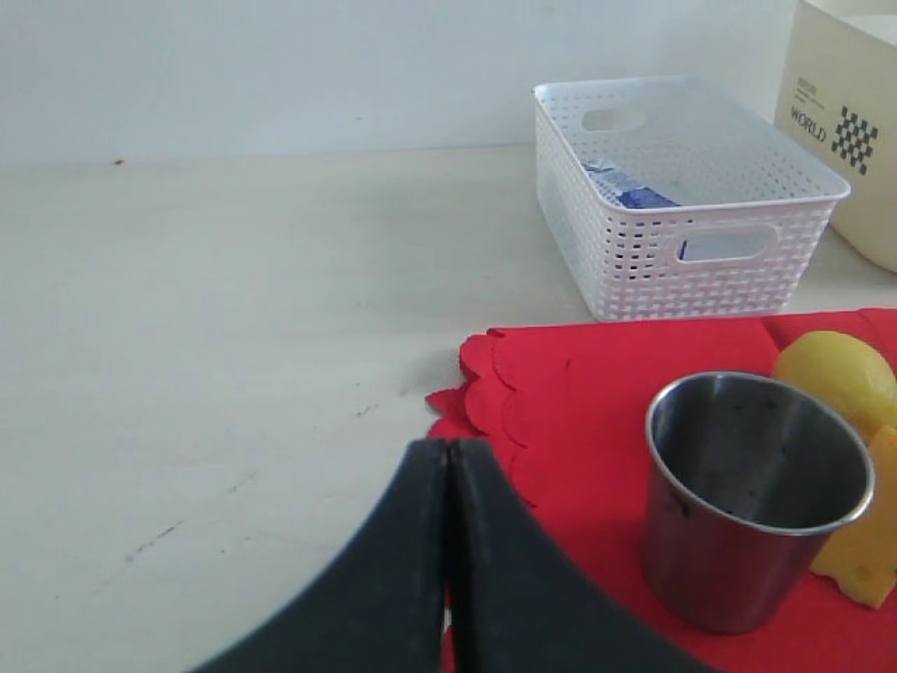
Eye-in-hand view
What vertical jog, in the tool frame, puts the fingertips in line with the cheese seen at column 858, row 557?
(A) down by 12.6 centimetres
(B) up by 12.6 centimetres
Answer: (A) down by 12.6 centimetres
Relative to the gripper, how far over to the left or right is the cup seen at column 761, row 470?
(A) left by 13.0 centimetres
(B) right by 13.0 centimetres
Answer: (B) right by 13.0 centimetres
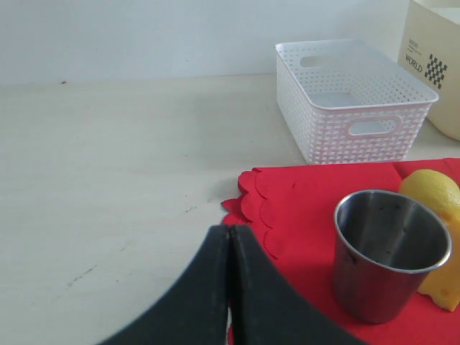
Relative to the gripper, how far over to the left or right is the cup seen at column 392, row 241?
(A) left by 13.2 centimetres
(B) right by 13.2 centimetres
Answer: (B) right by 13.2 centimetres
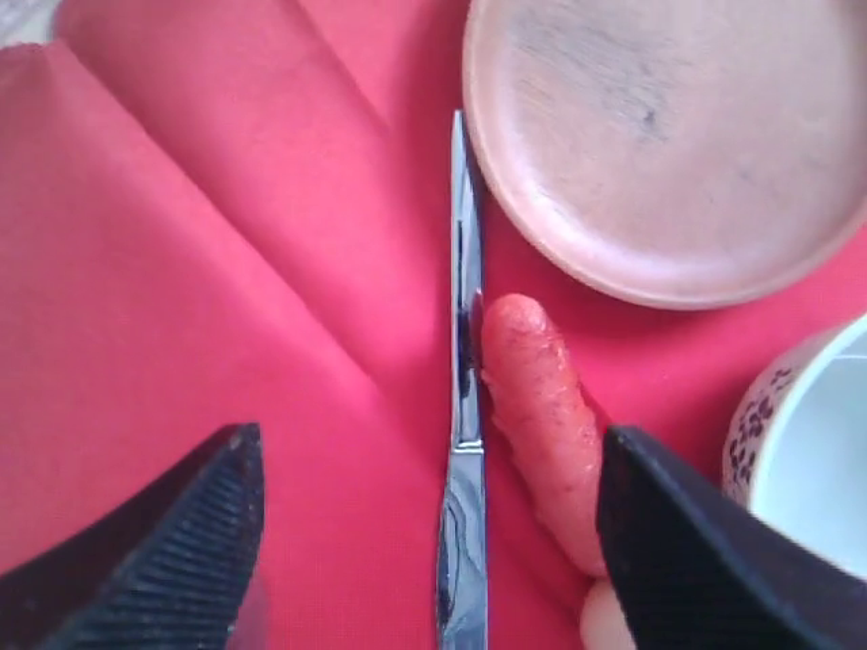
Relative to the gripper, how far over to the left or right is the cloth seen at column 224, row 168?
(A) left by 6.5 centimetres
(B) right by 6.5 centimetres
Answer: (A) left by 6.5 centimetres
